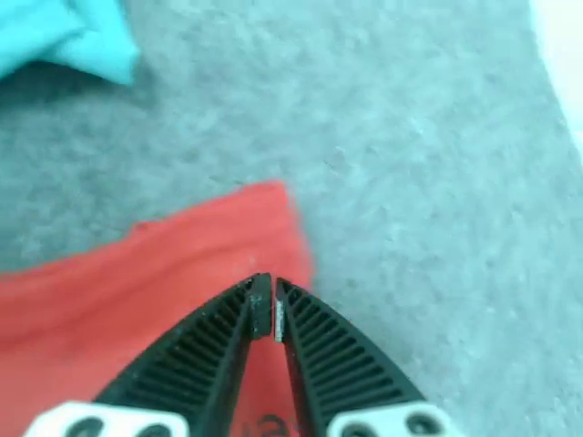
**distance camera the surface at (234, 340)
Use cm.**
10.1 cm

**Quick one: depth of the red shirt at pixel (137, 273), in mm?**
143 mm

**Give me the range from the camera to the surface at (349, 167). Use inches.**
7.6 in

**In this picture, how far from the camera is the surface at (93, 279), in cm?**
13.8 cm

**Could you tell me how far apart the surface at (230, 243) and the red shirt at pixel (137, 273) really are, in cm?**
3.4 cm

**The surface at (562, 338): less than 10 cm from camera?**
no

